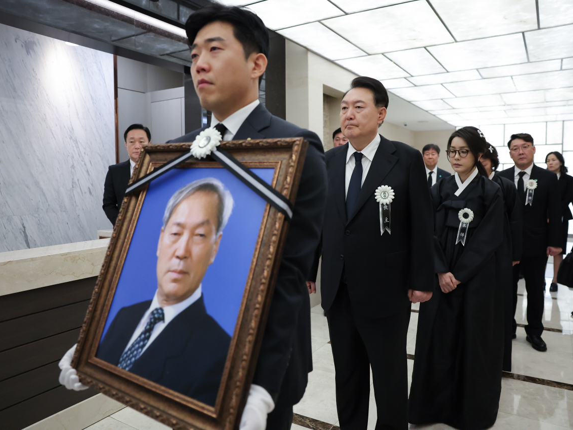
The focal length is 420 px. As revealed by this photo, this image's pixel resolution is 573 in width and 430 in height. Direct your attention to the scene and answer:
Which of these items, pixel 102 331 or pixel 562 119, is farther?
pixel 562 119

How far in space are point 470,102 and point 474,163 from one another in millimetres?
8698

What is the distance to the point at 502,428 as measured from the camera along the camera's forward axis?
7.73 feet

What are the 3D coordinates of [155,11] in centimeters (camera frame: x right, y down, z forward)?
(-121, -188, 387)

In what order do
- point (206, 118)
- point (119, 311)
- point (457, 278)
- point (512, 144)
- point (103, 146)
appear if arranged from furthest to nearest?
1. point (103, 146)
2. point (206, 118)
3. point (512, 144)
4. point (457, 278)
5. point (119, 311)

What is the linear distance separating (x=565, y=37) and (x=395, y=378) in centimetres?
581

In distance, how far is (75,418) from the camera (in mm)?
2399

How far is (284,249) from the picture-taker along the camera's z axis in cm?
95

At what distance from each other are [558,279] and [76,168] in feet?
20.1

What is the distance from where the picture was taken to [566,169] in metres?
6.62

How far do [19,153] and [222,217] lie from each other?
5063 millimetres

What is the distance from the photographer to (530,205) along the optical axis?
3.79 metres

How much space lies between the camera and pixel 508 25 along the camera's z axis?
5.12 meters

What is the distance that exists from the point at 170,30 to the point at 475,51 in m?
4.45

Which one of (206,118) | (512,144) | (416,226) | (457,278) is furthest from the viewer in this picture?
(206,118)

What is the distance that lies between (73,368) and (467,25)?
5681 millimetres

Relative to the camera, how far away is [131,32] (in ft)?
12.6

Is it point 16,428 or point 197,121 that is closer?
point 16,428

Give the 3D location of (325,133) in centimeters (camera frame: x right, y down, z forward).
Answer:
(71, -148, 751)

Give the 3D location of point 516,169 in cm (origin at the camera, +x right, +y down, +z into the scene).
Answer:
(226, -45, 403)

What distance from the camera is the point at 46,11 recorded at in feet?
10.6

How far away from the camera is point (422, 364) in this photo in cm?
243

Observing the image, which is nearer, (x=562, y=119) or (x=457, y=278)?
(x=457, y=278)
